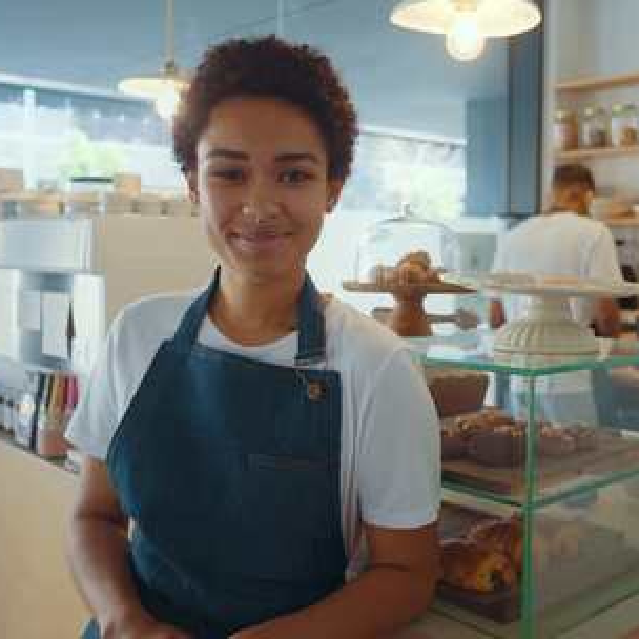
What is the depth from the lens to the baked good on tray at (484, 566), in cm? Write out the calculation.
Opposite edges: (442, 562), (517, 573)
Real size parallel to the image plane ~ 10.1 cm
Size in the image = sqrt((517 - 442)**2 + (573 - 562)**2) = 76 px
Focal length ~ 860 px
Depth = focal length * real size / size in the image = 860 * 10.1 / 76 = 114.3 cm
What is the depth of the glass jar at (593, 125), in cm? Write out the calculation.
Opposite edges: (594, 106), (594, 149)
Real size parallel to the image plane ~ 19.9 cm
Size in the image = 149 - 106 = 43 px
Depth = focal length * real size / size in the image = 860 * 19.9 / 43 = 398.0 cm
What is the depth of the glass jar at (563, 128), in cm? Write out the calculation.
Opposite edges: (565, 109), (565, 152)
Real size parallel to the image plane ~ 20.0 cm
Size in the image = 152 - 109 = 43 px
Depth = focal length * real size / size in the image = 860 * 20.0 / 43 = 400.0 cm
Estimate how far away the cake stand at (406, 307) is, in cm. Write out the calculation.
Opposite edges: (343, 289), (471, 290)
Real size parallel to the image plane ~ 22.2 cm
Size in the image = sqrt((471 - 343)**2 + (290 - 289)**2) = 128 px
Depth = focal length * real size / size in the image = 860 * 22.2 / 128 = 149.2 cm
